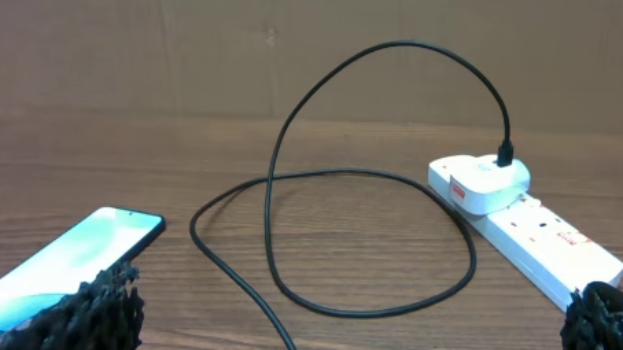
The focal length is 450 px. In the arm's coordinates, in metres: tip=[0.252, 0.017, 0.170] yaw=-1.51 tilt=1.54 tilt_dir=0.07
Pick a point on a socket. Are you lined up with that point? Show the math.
Socket: at (524, 217)
Going straight down, the gripper lands: below the image
Error right in the image ≈ 0.139 m
Error up in the image ≈ 0.250 m
Image right, in the arm's axes = (cos(yaw), sin(yaw)) = (cos(-1.51), sin(-1.51)) = (0.061, -0.998)
Image up, in the arm's axes = (-sin(yaw), cos(yaw)) = (0.998, 0.061)
Move = error right * image right + error up * image up = 0.139 * (0.061, -0.998) + 0.250 * (0.998, 0.061) = (0.258, -0.123) m
New position = tip + move = (0.252, 0.017) + (0.258, -0.123) = (0.510, -0.106) m
Distance to move = sqrt(0.258^2 + (-0.123)^2) = 0.286 m
Lined up (within 0.02 m)? 0.286 >= 0.02, so no
